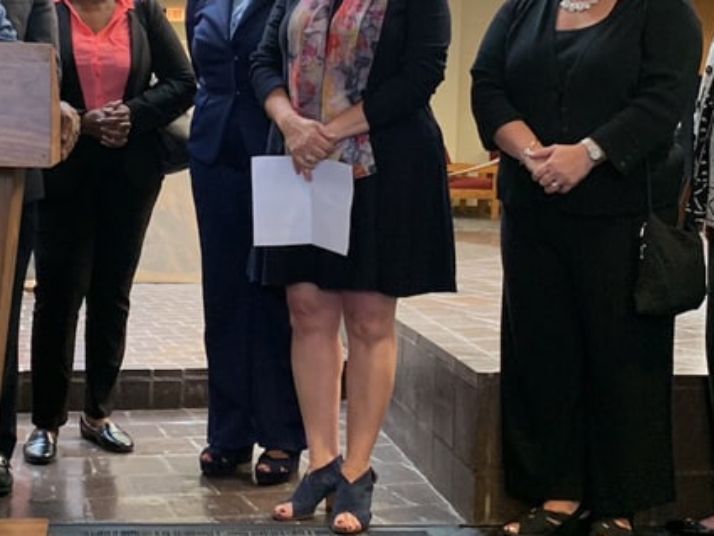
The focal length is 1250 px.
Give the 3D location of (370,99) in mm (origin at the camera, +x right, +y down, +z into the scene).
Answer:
(30, -388, 2887)

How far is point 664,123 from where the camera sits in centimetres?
276

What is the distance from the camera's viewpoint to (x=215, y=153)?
3.29 meters

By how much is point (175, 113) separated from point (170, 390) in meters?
1.22

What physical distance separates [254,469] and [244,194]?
2.51ft

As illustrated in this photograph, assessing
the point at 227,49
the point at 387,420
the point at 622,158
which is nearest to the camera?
the point at 622,158

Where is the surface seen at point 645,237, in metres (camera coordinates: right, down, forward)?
(0.64, -0.07, 2.83)

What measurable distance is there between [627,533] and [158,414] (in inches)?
72.3

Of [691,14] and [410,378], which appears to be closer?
[691,14]

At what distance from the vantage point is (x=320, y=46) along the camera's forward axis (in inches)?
116

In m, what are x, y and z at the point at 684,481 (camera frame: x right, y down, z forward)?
(0.81, 0.53, 3.19)

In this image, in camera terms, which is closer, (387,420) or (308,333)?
(308,333)

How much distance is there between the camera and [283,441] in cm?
343

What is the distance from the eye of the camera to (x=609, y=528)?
2.94 meters

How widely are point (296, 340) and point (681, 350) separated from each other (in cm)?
135

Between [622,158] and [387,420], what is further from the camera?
[387,420]

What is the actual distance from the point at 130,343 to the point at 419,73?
234 centimetres

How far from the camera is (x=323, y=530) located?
9.93ft

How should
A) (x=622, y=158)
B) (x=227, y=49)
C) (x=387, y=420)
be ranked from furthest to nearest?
(x=387, y=420)
(x=227, y=49)
(x=622, y=158)

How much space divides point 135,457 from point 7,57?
6.68 ft

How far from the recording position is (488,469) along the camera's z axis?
3.11 m

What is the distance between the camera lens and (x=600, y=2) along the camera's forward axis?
284 centimetres

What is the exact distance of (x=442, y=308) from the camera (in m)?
4.94
